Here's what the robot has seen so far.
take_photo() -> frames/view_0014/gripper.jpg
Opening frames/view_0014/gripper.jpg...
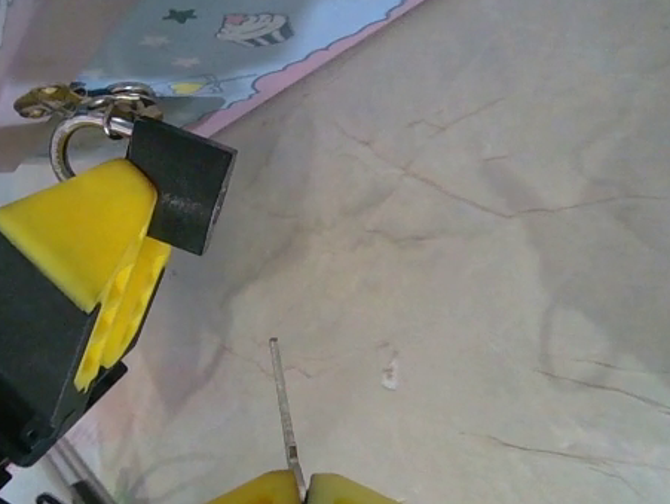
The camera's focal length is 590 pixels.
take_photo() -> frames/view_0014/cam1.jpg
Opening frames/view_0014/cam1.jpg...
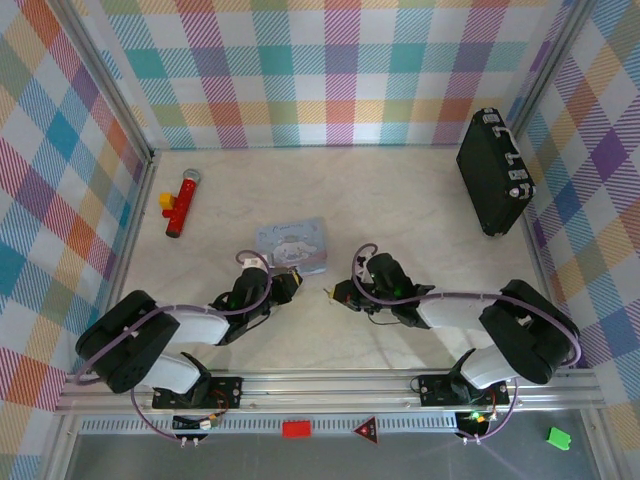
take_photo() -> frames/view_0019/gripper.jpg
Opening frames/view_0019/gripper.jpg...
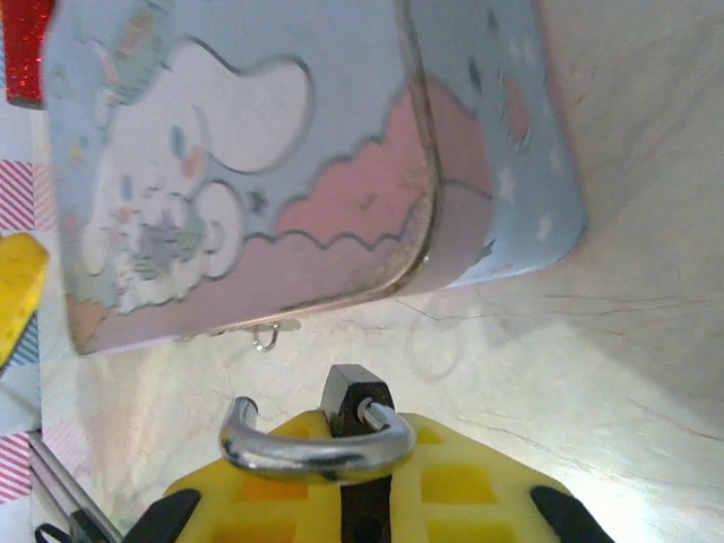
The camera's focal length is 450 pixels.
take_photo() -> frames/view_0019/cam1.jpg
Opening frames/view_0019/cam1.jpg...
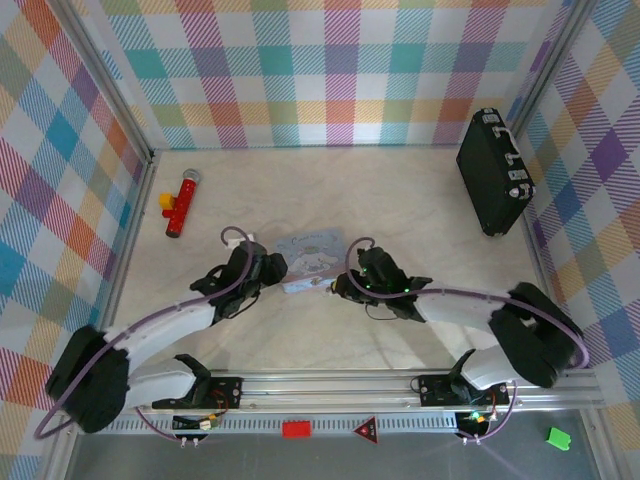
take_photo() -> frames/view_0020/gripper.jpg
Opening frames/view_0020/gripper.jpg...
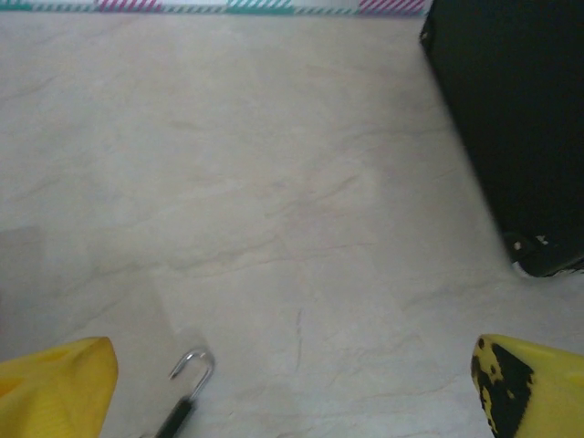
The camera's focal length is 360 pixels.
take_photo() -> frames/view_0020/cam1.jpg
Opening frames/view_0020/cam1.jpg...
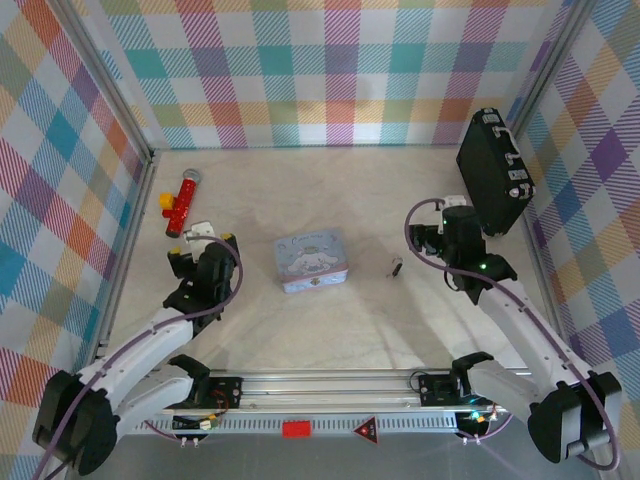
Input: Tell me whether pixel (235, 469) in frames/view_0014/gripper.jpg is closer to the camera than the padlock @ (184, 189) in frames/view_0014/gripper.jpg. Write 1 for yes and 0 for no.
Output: 0
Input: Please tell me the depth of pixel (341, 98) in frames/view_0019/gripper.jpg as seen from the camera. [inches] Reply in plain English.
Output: Estimated at 2.6 inches.
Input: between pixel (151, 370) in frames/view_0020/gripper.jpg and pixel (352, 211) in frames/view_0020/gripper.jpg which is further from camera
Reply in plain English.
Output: Pixel (352, 211) in frames/view_0020/gripper.jpg sits farther back.
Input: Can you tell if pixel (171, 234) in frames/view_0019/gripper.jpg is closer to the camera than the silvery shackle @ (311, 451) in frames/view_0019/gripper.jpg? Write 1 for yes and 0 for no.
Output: 0
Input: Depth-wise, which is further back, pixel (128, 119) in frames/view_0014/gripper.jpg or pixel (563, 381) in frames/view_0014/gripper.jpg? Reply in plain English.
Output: That's pixel (128, 119) in frames/view_0014/gripper.jpg.
